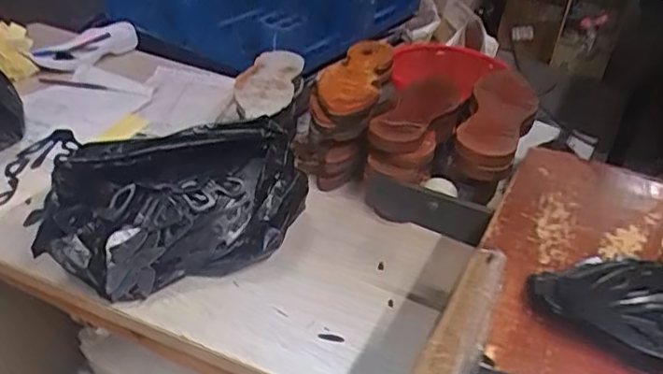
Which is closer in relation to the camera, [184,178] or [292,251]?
[184,178]

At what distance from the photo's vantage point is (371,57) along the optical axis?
1212mm

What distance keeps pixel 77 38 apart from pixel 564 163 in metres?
1.145

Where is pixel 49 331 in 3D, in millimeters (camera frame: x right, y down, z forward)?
(-641, 328, 1408)

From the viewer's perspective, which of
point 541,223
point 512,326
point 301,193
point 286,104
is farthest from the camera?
point 286,104

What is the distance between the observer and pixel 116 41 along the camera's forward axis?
1481 millimetres

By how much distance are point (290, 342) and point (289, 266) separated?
0.159m

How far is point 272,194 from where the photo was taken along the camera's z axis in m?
0.841

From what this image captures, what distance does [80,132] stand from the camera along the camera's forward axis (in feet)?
3.697

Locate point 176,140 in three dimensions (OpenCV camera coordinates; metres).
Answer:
(-0.216, -0.064, 0.862)

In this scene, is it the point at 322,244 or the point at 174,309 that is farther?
the point at 322,244

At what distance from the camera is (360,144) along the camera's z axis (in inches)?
39.10

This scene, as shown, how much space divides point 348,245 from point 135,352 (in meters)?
0.600

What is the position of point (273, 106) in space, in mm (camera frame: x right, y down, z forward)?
(-101, -140, 1076)

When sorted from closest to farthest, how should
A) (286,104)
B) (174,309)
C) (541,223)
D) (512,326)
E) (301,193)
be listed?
(512,326), (541,223), (174,309), (301,193), (286,104)

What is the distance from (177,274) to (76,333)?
720 millimetres

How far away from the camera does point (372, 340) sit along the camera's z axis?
787 mm

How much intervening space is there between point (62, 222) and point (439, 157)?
61.1cm

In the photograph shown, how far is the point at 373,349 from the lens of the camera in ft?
2.536

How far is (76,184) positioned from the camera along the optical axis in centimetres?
76.6

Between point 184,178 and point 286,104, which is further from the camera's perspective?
point 286,104

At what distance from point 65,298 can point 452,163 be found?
2.001 feet

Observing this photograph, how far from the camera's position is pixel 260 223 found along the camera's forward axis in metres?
0.838
